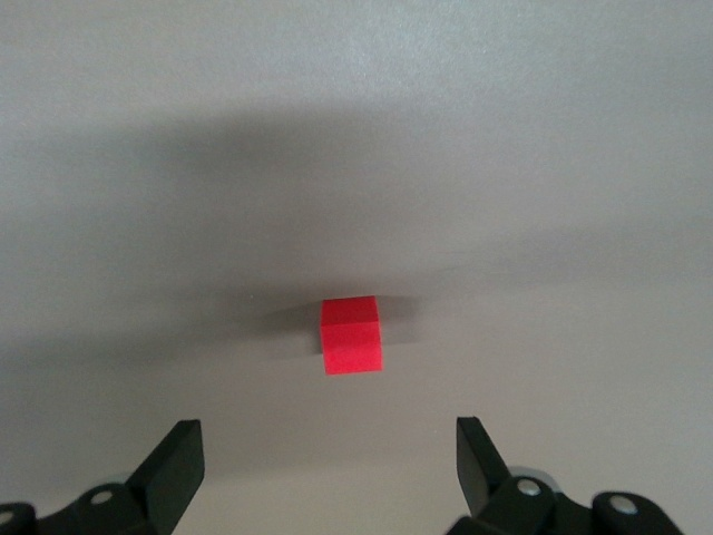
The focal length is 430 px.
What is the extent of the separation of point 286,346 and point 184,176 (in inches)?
4.95

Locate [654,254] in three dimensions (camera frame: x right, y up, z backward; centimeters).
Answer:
(19.2, 1.0, -27.8)

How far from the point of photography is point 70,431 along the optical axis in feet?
1.017

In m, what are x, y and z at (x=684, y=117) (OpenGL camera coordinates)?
(0.188, 0.088, -0.247)

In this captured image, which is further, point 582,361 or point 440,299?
point 582,361

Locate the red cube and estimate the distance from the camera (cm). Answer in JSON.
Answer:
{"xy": [352, 334], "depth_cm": 25.3}

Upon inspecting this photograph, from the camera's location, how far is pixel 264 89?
0.761ft

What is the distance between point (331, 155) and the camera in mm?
247

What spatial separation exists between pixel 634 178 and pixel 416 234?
13.6 centimetres

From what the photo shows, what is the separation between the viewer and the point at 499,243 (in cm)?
27.1

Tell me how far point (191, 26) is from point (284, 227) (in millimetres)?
116

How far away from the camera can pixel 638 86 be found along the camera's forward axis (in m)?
0.239

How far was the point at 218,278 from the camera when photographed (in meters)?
0.272

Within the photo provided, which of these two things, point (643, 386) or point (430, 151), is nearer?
point (430, 151)

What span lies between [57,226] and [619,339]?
37.4 cm

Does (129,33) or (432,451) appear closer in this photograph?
(129,33)

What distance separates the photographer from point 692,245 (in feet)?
0.909

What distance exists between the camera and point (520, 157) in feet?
0.824
